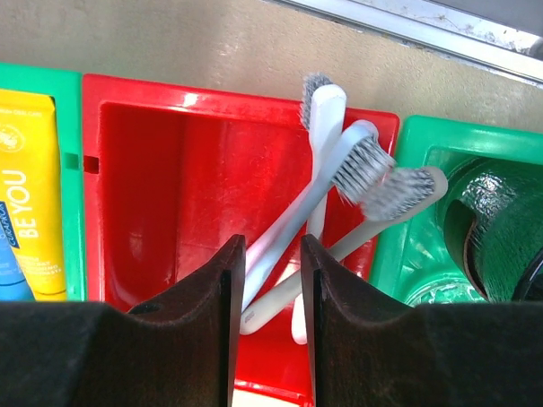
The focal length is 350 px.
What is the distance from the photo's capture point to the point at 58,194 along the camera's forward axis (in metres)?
0.185

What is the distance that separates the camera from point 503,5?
20.8cm

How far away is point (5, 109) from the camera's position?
0.509ft

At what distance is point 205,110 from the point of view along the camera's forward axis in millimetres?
129

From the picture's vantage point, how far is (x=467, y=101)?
0.187 meters

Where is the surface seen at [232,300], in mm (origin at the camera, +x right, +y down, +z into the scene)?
(-11, 27, 97)

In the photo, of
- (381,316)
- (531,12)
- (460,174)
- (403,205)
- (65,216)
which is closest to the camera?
(381,316)

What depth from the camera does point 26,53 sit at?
215 mm

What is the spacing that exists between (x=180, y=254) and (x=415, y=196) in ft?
0.562

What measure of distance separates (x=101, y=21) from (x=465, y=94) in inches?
8.24

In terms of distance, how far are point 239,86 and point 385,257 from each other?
0.418 feet

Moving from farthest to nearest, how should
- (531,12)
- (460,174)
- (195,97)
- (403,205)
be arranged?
(531,12) > (460,174) > (195,97) > (403,205)

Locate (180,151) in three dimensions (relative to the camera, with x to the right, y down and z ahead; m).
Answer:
(-0.054, -0.031, 0.211)

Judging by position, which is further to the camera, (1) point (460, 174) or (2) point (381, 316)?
(1) point (460, 174)

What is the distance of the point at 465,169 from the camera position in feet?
0.595

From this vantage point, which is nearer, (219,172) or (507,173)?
(507,173)

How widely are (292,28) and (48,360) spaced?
0.196 metres

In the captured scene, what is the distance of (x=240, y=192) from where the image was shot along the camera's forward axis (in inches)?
8.55

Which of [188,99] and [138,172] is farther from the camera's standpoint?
[138,172]

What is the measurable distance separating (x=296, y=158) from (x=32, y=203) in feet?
0.465

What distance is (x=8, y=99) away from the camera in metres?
0.153

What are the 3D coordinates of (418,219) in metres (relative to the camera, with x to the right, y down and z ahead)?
(0.085, 0.009, 0.203)

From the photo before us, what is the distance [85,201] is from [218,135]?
87 millimetres
